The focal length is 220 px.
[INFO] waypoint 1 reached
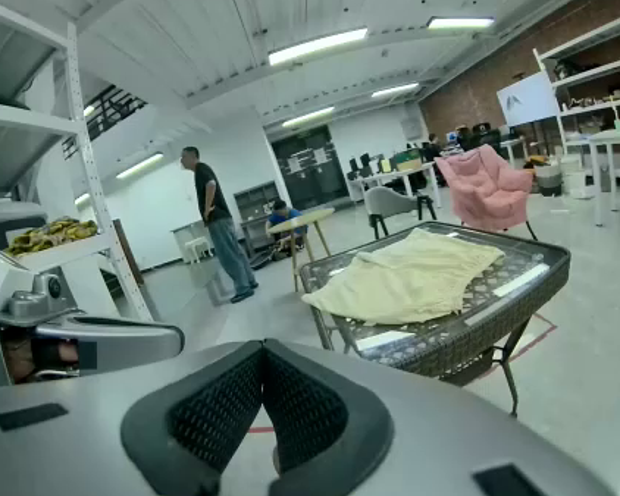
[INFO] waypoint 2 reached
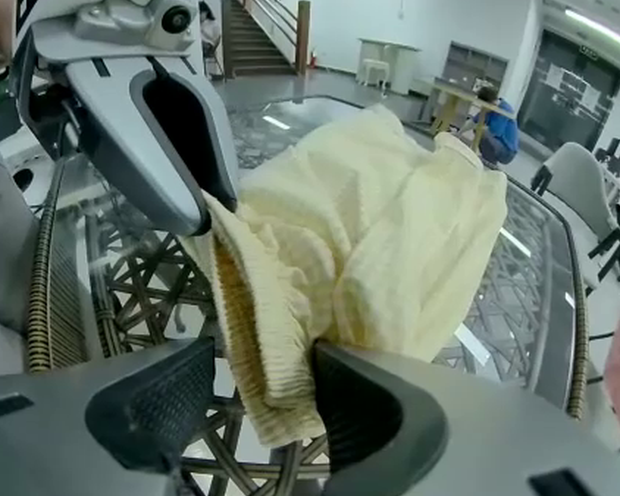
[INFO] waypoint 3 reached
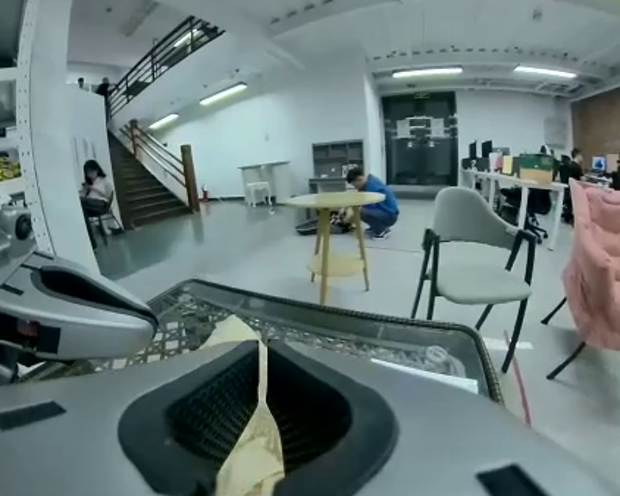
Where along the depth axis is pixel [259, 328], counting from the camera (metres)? 0.38
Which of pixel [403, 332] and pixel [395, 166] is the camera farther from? pixel [395, 166]
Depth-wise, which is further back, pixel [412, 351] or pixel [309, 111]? pixel [309, 111]
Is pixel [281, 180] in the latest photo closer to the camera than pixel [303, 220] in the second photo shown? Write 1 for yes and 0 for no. 0
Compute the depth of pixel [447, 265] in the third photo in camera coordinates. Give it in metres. 1.03
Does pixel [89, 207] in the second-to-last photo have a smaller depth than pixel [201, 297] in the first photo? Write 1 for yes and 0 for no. 1
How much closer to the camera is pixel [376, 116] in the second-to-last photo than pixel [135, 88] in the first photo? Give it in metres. 1.32
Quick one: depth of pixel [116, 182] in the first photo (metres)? 3.69
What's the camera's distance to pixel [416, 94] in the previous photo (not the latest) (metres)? 3.07
